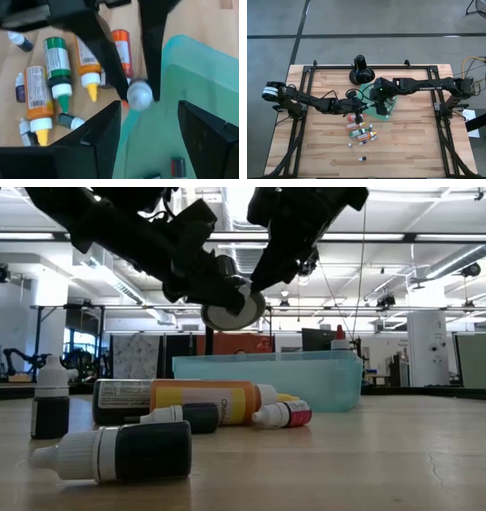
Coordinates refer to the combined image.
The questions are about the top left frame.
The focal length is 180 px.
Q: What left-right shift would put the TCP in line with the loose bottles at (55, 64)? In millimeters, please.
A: 133 mm left
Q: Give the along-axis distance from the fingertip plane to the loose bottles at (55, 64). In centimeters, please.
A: 16.2 cm
